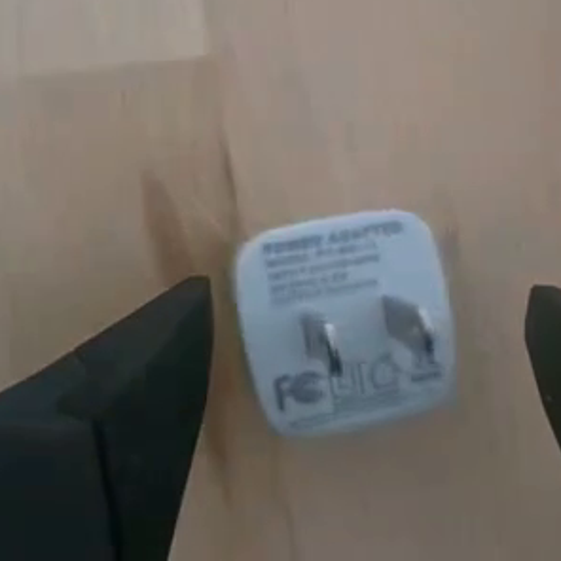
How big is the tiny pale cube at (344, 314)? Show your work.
Real span ≈ 3.1 cm
Endpoints: (326, 219), (367, 425)
Span in pixels = √((367 − 326)² + (425 − 219)²) = 210 px
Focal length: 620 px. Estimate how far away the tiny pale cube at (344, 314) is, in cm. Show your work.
Depth = focal length × real span / span in pixels = 620 × 3.1 / 210 = 9.2 cm
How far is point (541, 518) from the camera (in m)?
0.136
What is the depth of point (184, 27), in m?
0.123
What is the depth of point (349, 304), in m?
0.092
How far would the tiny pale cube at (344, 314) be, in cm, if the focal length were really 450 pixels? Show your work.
Depth = focal length × real span / span in pixels = 450 × 3.1 / 210 = 6.6 cm
